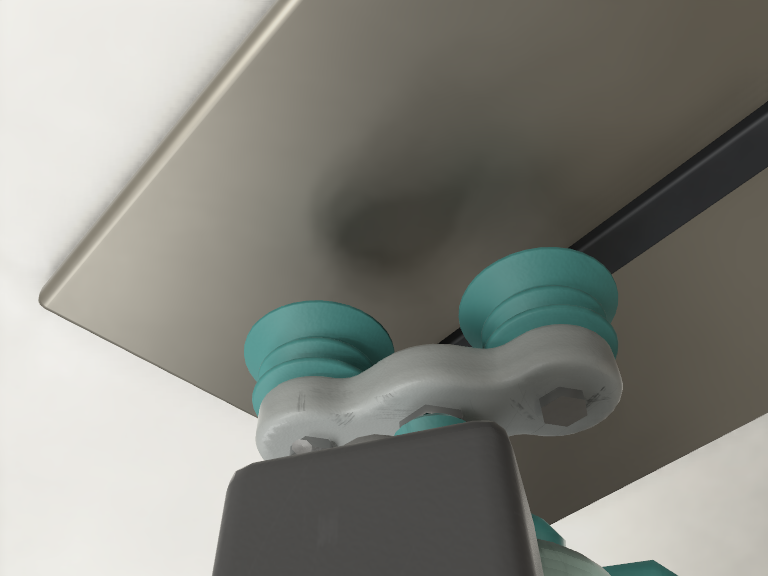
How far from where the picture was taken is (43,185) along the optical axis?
164 millimetres

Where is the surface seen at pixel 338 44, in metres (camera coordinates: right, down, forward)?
(-0.009, -0.046, 0.136)

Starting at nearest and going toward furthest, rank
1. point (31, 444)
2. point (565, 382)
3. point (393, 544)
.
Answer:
point (393, 544)
point (565, 382)
point (31, 444)

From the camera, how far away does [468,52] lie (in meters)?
0.137

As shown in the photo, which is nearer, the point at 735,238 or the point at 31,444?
the point at 735,238

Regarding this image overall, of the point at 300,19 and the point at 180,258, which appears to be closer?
the point at 300,19

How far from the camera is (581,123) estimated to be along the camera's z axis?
148 millimetres

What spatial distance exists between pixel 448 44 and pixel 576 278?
2.01 inches

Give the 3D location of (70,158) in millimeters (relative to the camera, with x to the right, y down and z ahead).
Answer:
(-69, -29, 160)

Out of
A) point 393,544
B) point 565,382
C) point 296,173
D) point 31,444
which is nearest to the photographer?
point 393,544

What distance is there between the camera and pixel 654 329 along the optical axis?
18.7 cm

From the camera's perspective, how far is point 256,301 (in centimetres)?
17.8

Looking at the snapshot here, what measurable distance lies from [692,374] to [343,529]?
0.157m

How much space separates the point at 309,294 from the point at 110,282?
0.156 feet

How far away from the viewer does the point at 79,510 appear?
251mm

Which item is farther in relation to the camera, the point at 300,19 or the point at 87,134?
the point at 87,134

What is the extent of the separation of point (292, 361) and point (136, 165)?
60mm

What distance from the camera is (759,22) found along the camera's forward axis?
5.30 inches

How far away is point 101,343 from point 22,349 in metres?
0.022

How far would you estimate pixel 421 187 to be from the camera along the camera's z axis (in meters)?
0.157

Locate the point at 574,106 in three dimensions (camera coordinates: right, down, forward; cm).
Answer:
(3.8, -3.7, 14.5)

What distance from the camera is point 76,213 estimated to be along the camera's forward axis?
169 mm
